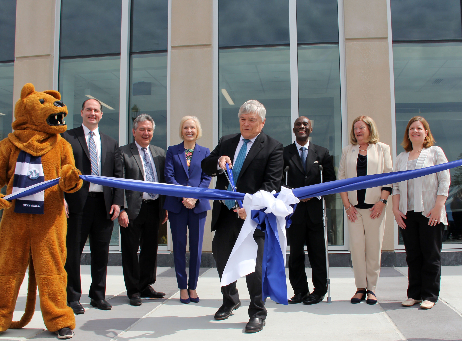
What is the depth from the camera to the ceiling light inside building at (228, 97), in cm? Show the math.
Edge pixels: (222, 88), (232, 105)
Real size parallel to the image plane ≈ 34.3 cm
Size in pixels = √((232 - 222)² + (105 - 88)²) = 20 px
Focal length ≈ 360 px
Depth = focal length × real size / size in pixels = 360 × 34.3 / 20 = 617.4 cm
